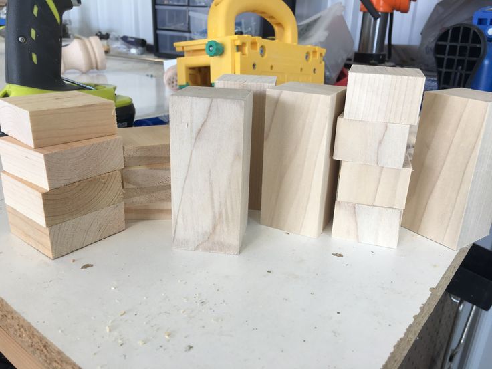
Question: gripper aperture needed for the stacked lumber at pixel (376, 153)? Measure in mm.
Answer: 69

Question: gripper aperture needed for the wooden block at pixel (210, 168)? Measure in mm.
Answer: 69

Question: I'm curious how long the stacked lumber at pixel (376, 153) is. Measure in mm.
Answer: 163

